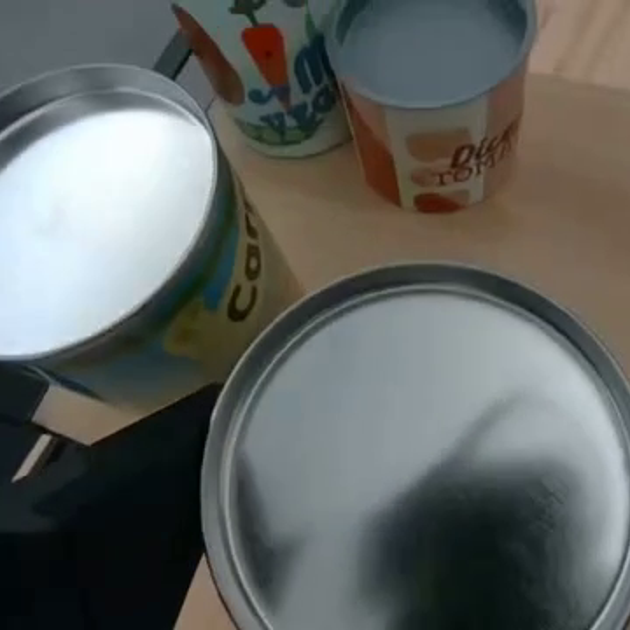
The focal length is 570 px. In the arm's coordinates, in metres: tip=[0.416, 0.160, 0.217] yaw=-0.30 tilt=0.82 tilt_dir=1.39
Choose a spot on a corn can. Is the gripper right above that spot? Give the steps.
Corn can: at (70, 210)
Going straight down, the gripper lands at: (441, 418)
Offset right in the picture ~ -0.069 m
Offset up in the picture ~ 0.037 m
Picture right, in the arm's axes = (cos(yaw), sin(yaw)) = (cos(-0.30), sin(-0.30)) = (0.955, -0.296)
Picture up, in the arm's axes = (-sin(yaw), cos(yaw)) = (0.296, 0.955)
Move = offset right * picture right + offset up * picture up = -0.069 * (0.955, -0.296) + 0.037 * (0.296, 0.955) = (-0.055, 0.056) m
New position = tip + move = (0.416, 0.160) + (-0.055, 0.056) = (0.361, 0.216) m
Length of the move = sqrt((-0.055)**2 + 0.056**2) = 0.078 m
Lined up (within 0.02 m)? 0.078 >= 0.02, so no
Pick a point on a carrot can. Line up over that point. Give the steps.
Carrot can: at (263, 70)
Going straight down, the gripper lands at: (441, 418)
Offset right in the picture ~ -0.054 m
Offset up in the picture ~ 0.128 m
Picture right, in the arm's axes = (cos(yaw), sin(yaw)) = (cos(-0.30), sin(-0.30)) = (0.955, -0.296)
Picture up, in the arm's axes = (-sin(yaw), cos(yaw)) = (0.296, 0.955)
Move = offset right * picture right + offset up * picture up = -0.054 * (0.955, -0.296) + 0.128 * (0.296, 0.955) = (-0.014, 0.138) m
New position = tip + move = (0.416, 0.160) + (-0.014, 0.138) = (0.402, 0.298) m
Length of the move = sqrt((-0.014)**2 + 0.138**2) = 0.139 m
Lined up before moving (within 0.02 m)? 0.139 >= 0.02, so no
